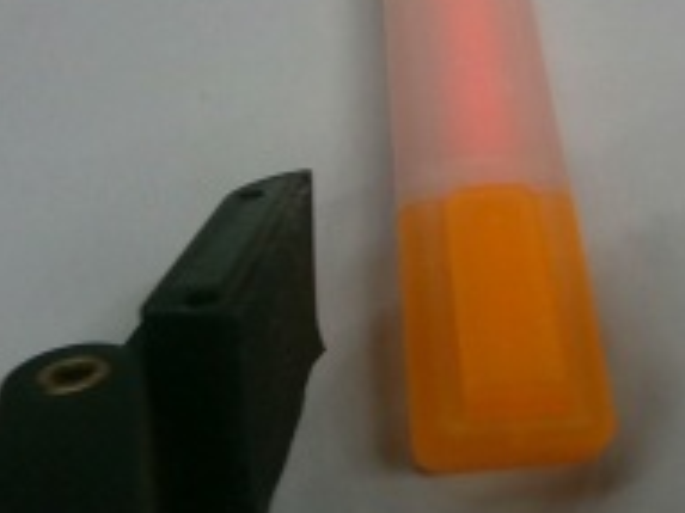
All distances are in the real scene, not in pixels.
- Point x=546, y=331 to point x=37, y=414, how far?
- 0.061 m.
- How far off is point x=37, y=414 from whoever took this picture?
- 0.065 m.
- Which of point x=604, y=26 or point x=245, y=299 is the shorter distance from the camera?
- Point x=245, y=299.
